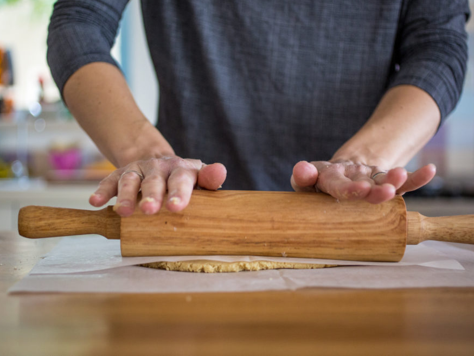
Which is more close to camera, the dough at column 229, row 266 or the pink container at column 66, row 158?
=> the dough
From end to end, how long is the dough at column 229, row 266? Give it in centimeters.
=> 18.1 cm
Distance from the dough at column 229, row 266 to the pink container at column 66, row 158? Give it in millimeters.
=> 1519 mm
